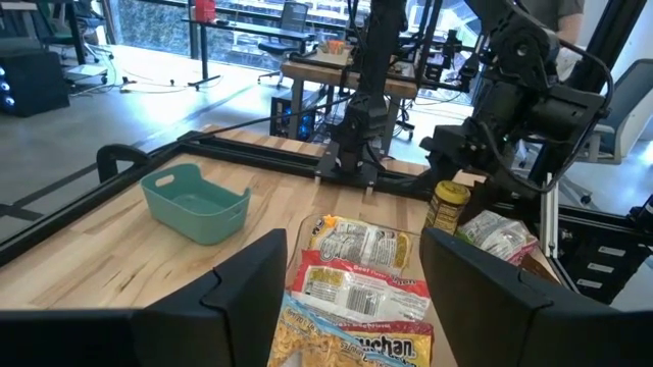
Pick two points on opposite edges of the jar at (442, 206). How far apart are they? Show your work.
Real size ≈ 4.7 cm
Opposite edges: (430, 202), (461, 212)
Apparent size = √((461 - 430)² + (212 - 202)²) = 33 px
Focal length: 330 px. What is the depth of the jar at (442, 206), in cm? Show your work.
Depth = focal length · real size / apparent size = 330 · 4.7 / 33 = 47.0 cm
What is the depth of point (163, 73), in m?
4.25
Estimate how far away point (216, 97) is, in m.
3.99
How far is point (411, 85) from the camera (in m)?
1.84
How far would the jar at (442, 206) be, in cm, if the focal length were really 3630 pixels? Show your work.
Depth = focal length · real size / apparent size = 3630 · 4.7 / 33 = 517.0 cm
